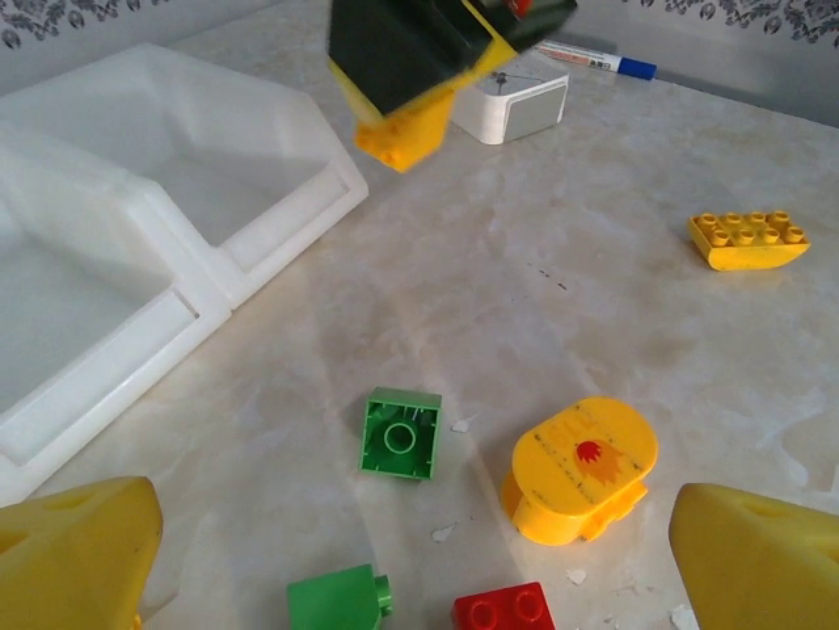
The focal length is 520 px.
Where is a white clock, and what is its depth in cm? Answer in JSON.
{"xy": [511, 105], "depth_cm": 39.0}
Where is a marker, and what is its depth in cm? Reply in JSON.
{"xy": [597, 59], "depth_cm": 50.8}
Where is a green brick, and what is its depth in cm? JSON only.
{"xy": [401, 432], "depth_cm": 22.2}
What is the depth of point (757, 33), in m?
0.488
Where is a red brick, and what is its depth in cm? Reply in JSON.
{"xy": [505, 610], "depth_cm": 17.3}
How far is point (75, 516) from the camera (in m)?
0.075
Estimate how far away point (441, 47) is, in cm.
18.5
